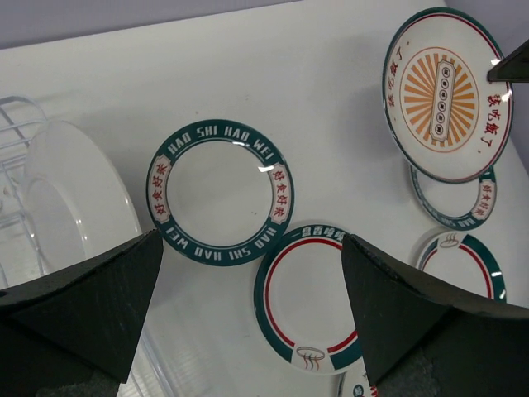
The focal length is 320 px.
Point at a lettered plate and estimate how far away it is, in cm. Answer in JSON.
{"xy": [303, 314], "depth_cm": 44.9}
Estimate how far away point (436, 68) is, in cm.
38.2
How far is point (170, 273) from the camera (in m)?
0.41
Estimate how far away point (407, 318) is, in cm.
8.2
